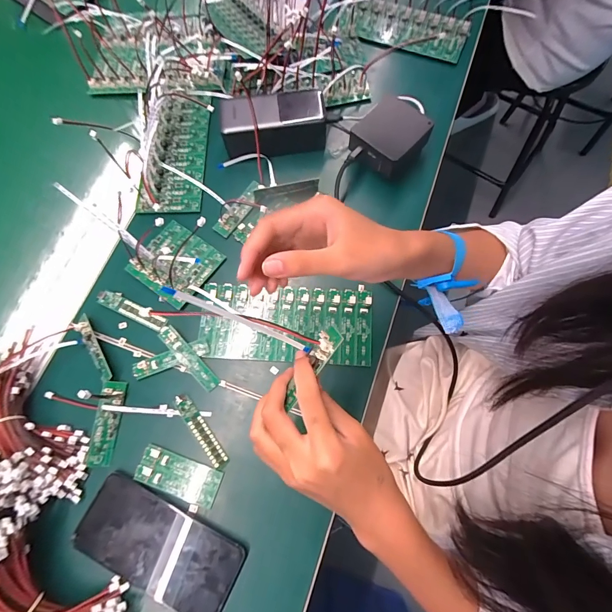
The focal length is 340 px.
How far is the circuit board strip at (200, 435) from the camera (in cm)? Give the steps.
Endpoints: (178, 395), (224, 467)
Physical size ≈ 8.7 cm
Size in the image = sqrt((224 - 178)^2 + (467 - 395)^2) = 85 px
Depth = focal length * physical size / size in the image = 340 * 8.7 / 85 = 34.8 cm
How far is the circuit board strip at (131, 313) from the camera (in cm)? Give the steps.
Endpoints: (99, 292), (165, 326)
Physical size ≈ 8.6 cm
Size in the image = sqrt((165 - 99)^2 + (326 - 292)^2) = 74 px
Depth = focal length * physical size / size in the image = 340 * 8.6 / 74 = 39.5 cm
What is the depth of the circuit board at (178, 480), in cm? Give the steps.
Endpoints: (140, 461), (217, 492)
Physical size ≈ 8.4 cm
Size in the image = sqrt((217 - 140)^2 + (492 - 461)^2) = 83 px
Depth = focal length * physical size / size in the image = 340 * 8.4 / 83 = 34.4 cm
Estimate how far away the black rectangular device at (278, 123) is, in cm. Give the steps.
Endpoints: (220, 131), (324, 118)
Physical size ≈ 13.5 cm
Size in the image = sqrt((324 - 220)^2 + (131 - 118)^2) = 105 px
Depth = focal length * physical size / size in the image = 340 * 13.5 / 105 = 43.7 cm
